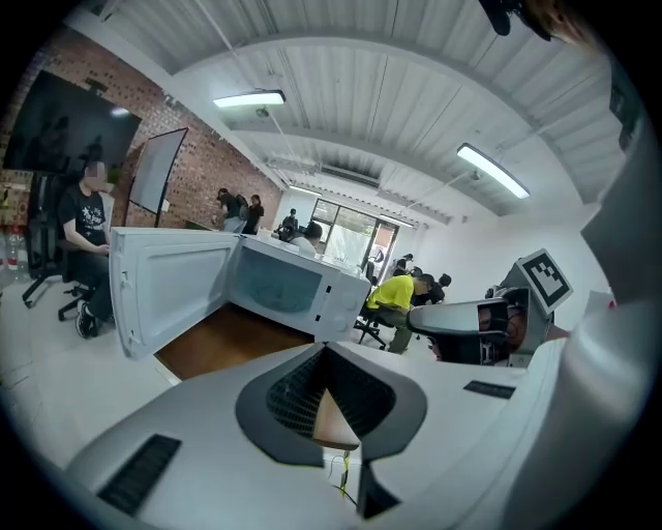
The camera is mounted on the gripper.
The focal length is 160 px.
Operator: What's the distance to pixel (459,258) from the camera position? I need it in metres. Number only.
Robot: 3.26
Operator: Locate the microwave and estimate the distance from the camera (metres).
Robot: (279,286), 0.51 m
